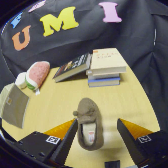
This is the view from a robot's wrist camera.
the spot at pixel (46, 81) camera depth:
59.3 cm.
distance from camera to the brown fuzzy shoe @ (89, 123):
24.6 cm.
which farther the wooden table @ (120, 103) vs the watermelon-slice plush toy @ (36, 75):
The watermelon-slice plush toy.
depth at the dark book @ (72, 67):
46.4 cm.
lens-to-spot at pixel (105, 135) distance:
20.8 cm.
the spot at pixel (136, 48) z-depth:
59.7 cm.
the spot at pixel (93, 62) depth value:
39.5 cm.
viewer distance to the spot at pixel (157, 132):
4.8 cm.
